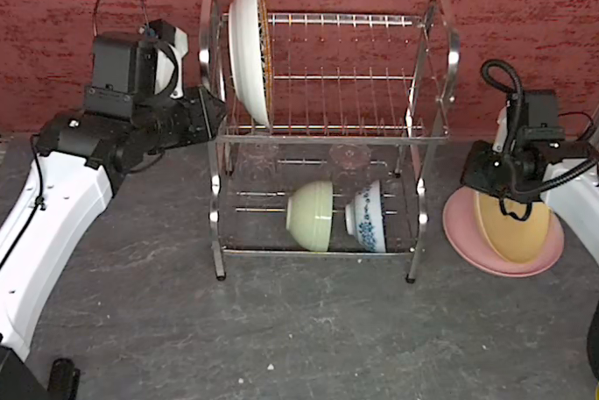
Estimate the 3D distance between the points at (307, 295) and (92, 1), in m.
0.589
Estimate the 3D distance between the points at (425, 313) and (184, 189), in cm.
47.1
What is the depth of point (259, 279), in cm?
103.8
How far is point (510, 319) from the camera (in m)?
0.996
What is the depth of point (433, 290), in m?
1.026
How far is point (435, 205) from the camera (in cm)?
113.2
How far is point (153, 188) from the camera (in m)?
1.157
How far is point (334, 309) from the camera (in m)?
1.006
